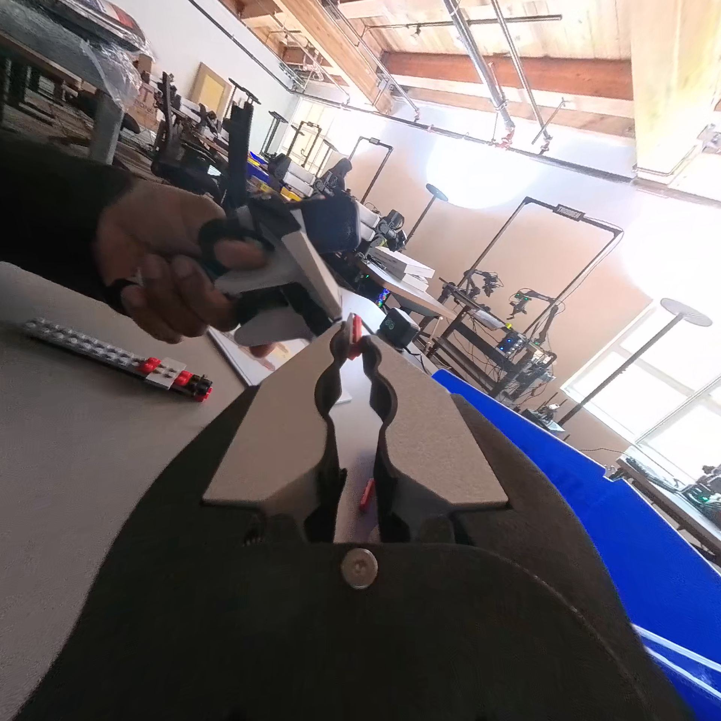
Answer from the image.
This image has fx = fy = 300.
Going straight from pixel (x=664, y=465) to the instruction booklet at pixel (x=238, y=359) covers 399 centimeters.
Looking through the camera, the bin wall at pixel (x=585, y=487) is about 37 centimeters away.
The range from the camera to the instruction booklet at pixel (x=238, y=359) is 31 centimeters.
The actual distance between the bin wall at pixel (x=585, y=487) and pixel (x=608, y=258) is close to 384 centimeters.
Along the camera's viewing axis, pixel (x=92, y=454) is 17 centimeters out.
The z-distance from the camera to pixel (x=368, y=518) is 24 centimeters.
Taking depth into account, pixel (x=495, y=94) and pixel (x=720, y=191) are 236 centimeters apart.
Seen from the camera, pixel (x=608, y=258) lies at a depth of 317 centimeters.
